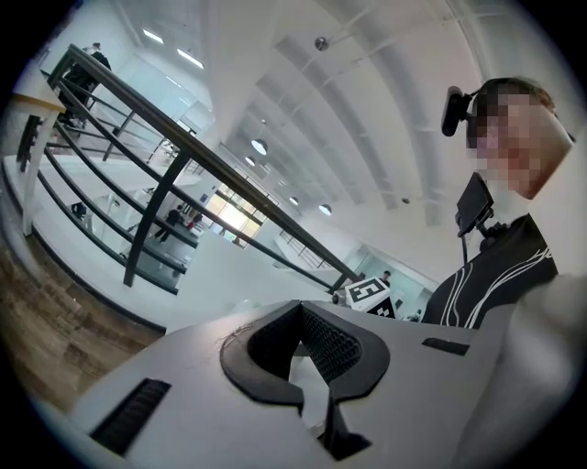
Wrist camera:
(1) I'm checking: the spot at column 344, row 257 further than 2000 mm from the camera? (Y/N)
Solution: Y
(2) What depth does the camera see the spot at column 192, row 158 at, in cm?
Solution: 48.9 cm
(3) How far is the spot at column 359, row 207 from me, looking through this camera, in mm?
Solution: 5518 mm
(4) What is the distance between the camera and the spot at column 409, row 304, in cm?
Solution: 370.7 cm
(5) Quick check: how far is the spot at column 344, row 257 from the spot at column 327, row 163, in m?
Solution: 3.569 m
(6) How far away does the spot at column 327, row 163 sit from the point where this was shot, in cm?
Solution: 455.7 cm
